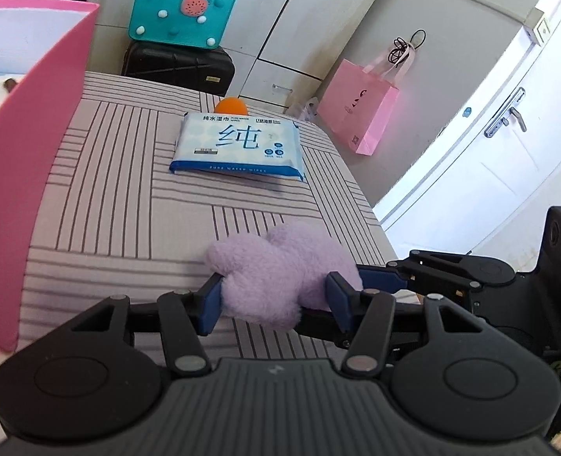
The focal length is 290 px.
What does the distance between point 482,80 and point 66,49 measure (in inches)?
34.85

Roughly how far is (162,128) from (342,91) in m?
0.88

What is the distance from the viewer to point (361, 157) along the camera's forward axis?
0.99m

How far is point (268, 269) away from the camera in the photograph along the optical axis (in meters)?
0.15

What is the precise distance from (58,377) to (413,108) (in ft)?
3.21

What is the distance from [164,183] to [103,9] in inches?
35.80

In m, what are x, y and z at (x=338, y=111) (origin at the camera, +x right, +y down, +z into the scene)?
(0.213, -0.425, 0.999)

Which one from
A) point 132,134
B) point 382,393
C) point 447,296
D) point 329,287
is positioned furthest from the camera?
point 132,134

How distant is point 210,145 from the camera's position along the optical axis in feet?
0.85

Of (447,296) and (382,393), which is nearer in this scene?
(382,393)

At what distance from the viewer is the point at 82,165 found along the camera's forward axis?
0.667ft

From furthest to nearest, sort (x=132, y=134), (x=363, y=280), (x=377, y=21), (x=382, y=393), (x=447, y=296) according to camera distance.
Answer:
(x=377, y=21)
(x=132, y=134)
(x=363, y=280)
(x=447, y=296)
(x=382, y=393)

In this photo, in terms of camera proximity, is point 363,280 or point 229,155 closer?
point 363,280

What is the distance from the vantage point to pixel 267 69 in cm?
106.9

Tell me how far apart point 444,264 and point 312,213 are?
15.9cm

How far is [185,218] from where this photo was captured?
0.750 feet

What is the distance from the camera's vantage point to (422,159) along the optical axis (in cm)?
79.3

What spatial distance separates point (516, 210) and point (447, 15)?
3.490 feet

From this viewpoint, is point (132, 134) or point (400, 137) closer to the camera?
point (132, 134)

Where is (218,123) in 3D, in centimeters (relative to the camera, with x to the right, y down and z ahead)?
(-6.3, -10.6, 28.1)

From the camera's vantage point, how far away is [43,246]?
15.0 cm

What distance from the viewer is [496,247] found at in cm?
130.1

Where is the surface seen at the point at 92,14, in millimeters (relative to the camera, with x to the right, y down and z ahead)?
(-166, -185, 164)
